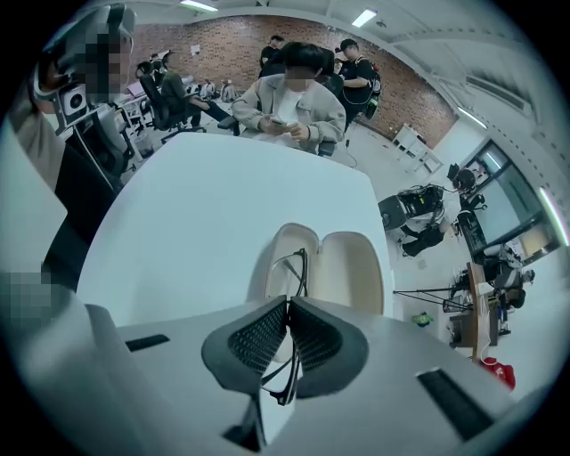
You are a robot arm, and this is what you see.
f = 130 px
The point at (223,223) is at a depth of 205 mm.
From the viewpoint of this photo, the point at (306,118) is 630 mm away.
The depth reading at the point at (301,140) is 605 mm.
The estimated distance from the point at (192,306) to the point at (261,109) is 951 mm.
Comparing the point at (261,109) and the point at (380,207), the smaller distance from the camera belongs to the point at (261,109).
